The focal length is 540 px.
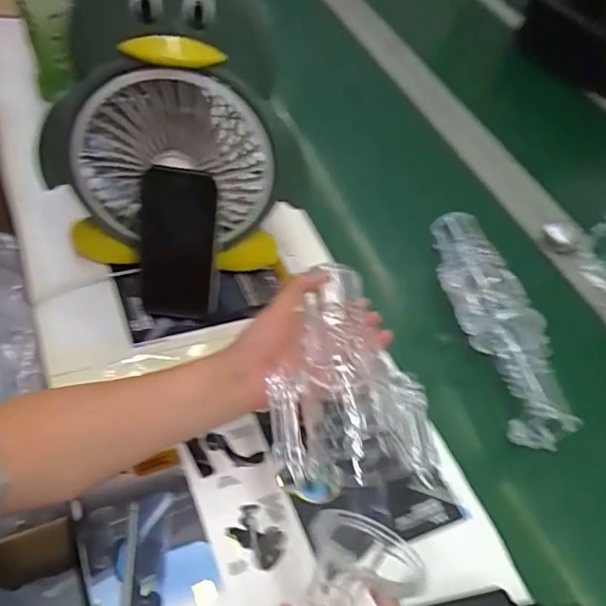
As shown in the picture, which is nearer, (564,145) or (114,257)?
(114,257)

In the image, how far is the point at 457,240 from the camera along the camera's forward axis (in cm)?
68.4

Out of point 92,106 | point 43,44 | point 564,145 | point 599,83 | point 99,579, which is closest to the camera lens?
point 99,579

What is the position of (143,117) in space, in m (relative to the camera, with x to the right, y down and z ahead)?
(-0.141, -0.160, 0.490)

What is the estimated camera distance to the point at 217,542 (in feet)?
1.401

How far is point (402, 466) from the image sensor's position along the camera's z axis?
1.314ft

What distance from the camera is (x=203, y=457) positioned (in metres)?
0.476

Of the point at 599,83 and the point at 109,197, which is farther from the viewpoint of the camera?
the point at 599,83

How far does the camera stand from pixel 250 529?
1.438 feet

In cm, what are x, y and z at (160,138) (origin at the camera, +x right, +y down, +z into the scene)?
(-13.3, -15.0, 51.8)

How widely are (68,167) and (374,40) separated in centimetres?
96.8

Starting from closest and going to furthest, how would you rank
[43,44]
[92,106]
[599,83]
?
[92,106], [43,44], [599,83]

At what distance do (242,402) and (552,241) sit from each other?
1.723ft

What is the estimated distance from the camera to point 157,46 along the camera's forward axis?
1.527ft

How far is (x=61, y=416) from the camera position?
41.4 centimetres

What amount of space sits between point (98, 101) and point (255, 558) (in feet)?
1.344

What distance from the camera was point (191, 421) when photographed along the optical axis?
42.4 centimetres

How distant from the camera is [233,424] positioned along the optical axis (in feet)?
1.634

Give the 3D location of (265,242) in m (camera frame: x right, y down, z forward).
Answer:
(-0.044, -0.066, 0.624)

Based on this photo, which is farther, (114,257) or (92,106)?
(114,257)

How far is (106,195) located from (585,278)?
1.970 ft

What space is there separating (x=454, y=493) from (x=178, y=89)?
437mm

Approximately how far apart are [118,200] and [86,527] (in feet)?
1.062
